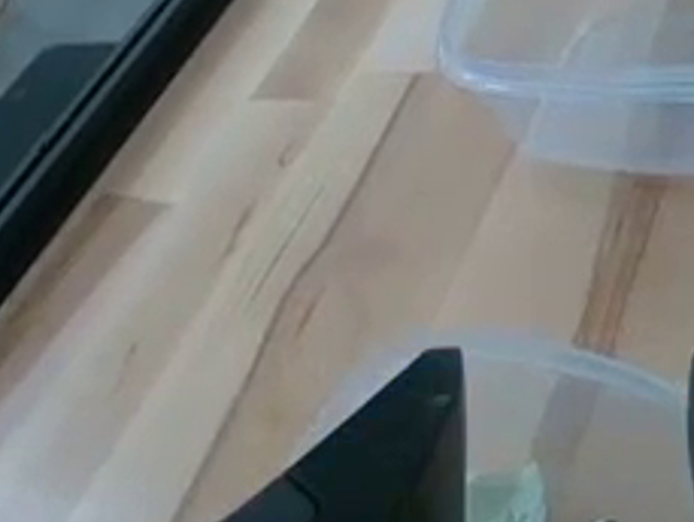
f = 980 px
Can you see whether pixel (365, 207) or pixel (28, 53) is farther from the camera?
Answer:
pixel (28, 53)
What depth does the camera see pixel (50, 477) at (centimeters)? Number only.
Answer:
31.5
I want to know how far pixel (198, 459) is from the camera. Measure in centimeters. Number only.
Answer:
29.2
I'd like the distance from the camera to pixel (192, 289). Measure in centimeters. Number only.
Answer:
34.0
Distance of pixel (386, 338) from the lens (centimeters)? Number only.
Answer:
28.5
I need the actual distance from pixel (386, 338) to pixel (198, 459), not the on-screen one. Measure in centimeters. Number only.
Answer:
6.4
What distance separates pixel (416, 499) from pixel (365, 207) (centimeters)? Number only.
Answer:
25.3
